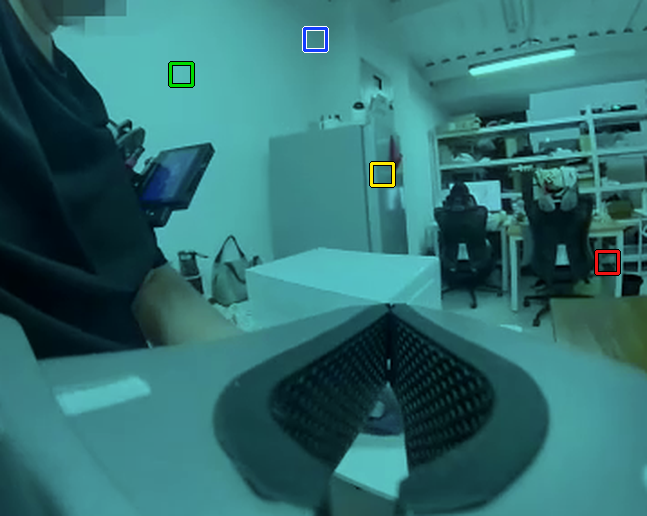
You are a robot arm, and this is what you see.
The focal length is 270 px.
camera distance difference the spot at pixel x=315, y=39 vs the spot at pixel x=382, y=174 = 0.41 m.
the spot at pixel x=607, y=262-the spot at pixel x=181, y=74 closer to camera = The spot at pixel x=181, y=74.
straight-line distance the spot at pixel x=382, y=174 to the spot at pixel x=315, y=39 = 1.23 m.
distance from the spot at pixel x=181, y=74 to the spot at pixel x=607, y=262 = 3.94 m.
